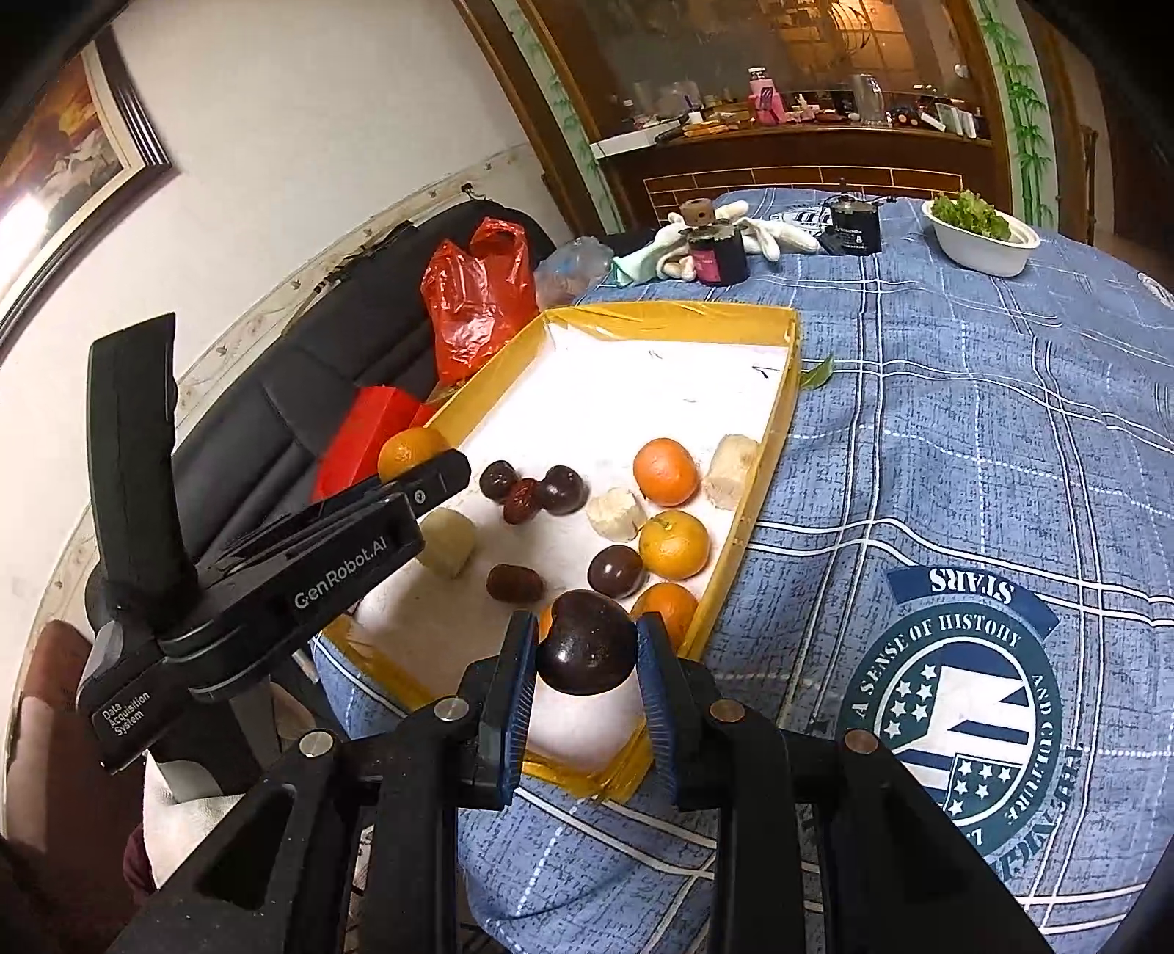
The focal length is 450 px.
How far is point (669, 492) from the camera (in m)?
0.231
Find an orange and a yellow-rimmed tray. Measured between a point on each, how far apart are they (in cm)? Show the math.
Orange: pixel (662, 468), depth: about 22.9 cm
Yellow-rimmed tray: pixel (593, 382), depth: about 35.1 cm
Difference across the image: about 8.6 cm
Depth difference = 35.1 - 22.9 = 12.2 cm
Distance = sqrt(difference across the image^2 + depth difference^2) = sqrt(8.6^2 + 12.2^2) = 14.9 cm
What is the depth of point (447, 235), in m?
1.148
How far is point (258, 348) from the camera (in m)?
0.984
